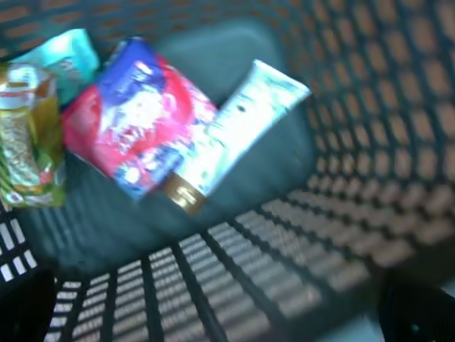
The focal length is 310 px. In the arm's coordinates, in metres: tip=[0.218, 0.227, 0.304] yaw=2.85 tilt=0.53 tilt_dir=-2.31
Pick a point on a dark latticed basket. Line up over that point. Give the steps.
Dark latticed basket: at (386, 181)
Spot straight below the gripper: (152, 204)
Offset right in the picture ≈ 0.211 m
Offset up in the picture ≈ 0.032 m
Picture right, in the arm's axes = (cos(yaw), sin(yaw)) = (cos(2.85), sin(2.85)) = (-0.958, 0.287)
Picture up, in the arm's axes = (-sin(yaw), cos(yaw)) = (-0.287, -0.958)
Move = offset right × picture right + offset up × picture up = 0.211 × (-0.958, 0.287) + 0.032 × (-0.287, -0.958) = (-0.211, 0.030) m
Goal = tip + move = (0.218, 0.227) + (-0.211, 0.030) = (0.007, 0.257) m
Length of the move = √((-0.211)² + 0.030²) = 0.213 m
Already lined up (within 0.02 m)? 0.213 ≥ 0.02, so no
